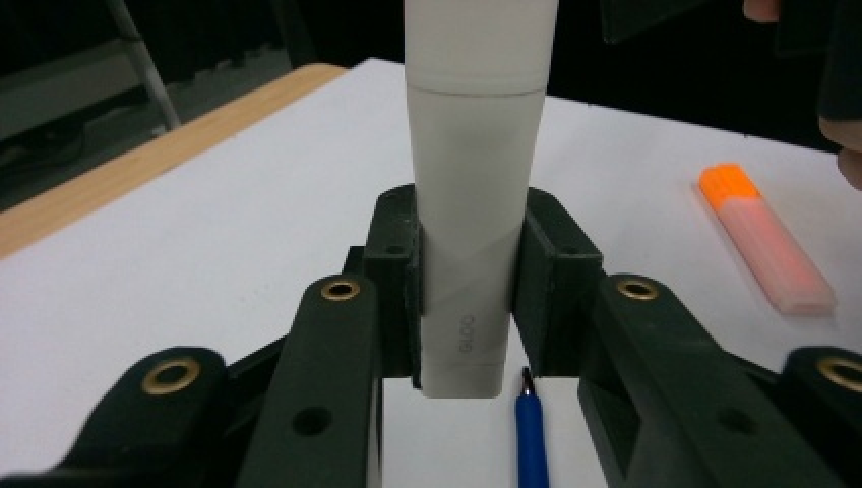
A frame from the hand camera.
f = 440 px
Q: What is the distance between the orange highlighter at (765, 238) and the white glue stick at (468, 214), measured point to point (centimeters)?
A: about 23.9 centimeters
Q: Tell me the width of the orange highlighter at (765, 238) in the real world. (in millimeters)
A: about 29 millimeters
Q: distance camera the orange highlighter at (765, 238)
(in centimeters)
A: about 24.5 centimeters
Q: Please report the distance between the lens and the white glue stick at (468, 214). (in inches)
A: about 3.5 inches
